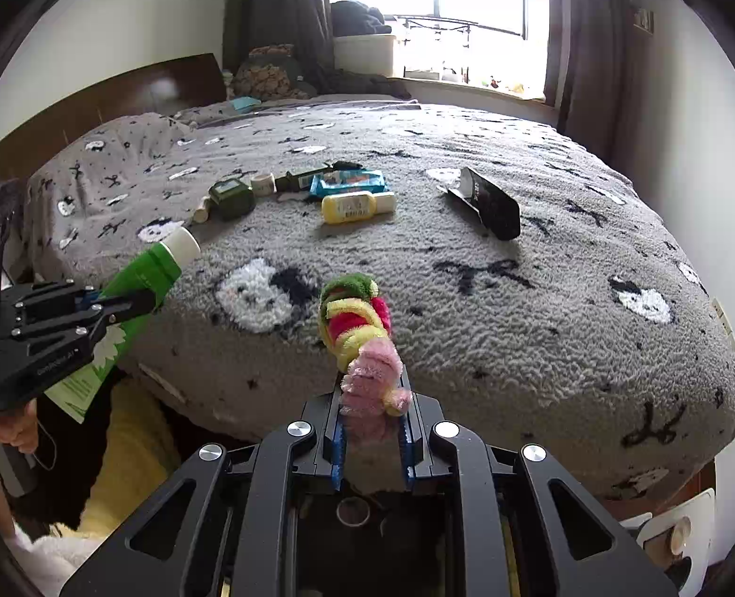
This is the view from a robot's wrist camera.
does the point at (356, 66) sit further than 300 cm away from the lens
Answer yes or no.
No.
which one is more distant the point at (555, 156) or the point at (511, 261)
The point at (555, 156).
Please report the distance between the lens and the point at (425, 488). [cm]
Approx. 6.2 cm.
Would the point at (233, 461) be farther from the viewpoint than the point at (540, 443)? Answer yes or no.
No.
